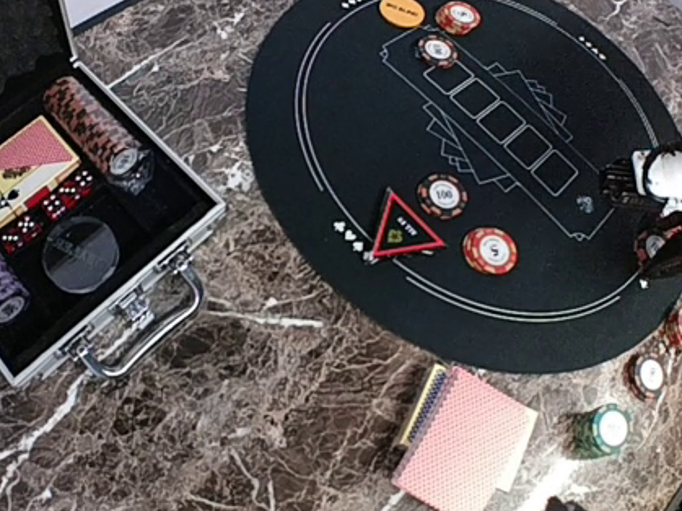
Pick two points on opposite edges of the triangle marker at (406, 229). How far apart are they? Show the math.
Actual span ≈ 5.0 cm
Endpoints: (380, 223), (440, 237)
Span in the image = √((440 − 380)² + (237 − 223)²) = 62 px
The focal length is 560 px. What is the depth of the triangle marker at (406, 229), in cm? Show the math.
Depth = focal length × actual span ÷ span in the image = 560 × 5.0 ÷ 62 = 45.2 cm
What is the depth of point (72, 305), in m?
0.39
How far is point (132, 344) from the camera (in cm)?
39.4
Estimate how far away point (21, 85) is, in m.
0.42
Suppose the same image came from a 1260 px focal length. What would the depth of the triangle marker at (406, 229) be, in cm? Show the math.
Depth = focal length × actual span ÷ span in the image = 1260 × 5.0 ÷ 62 = 101.6 cm
